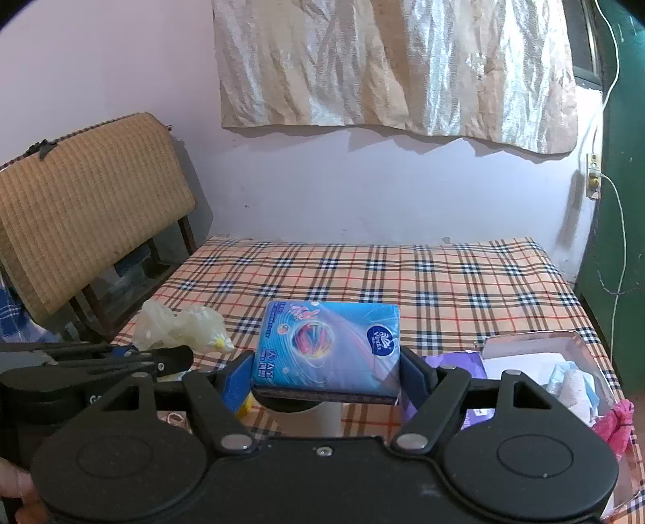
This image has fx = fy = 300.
**Seen from the reverse side of a transparent slide of this photo, which side of the purple pack located at 469,361 is the blue tissue pack located at 334,352 on: left or right?**
right

**Suppose a cable pulls the blue tissue pack located at 334,352 and the purple pack located at 469,361 toward the lens at the same speed. Does the purple pack located at 469,361 arrive first?**
no

**If the blue tissue pack located at 334,352 and the purple pack located at 469,361 were packed into a tray keeping their left-to-right order from the photo, which end would the blue tissue pack located at 334,352 go in, right or left?**
left

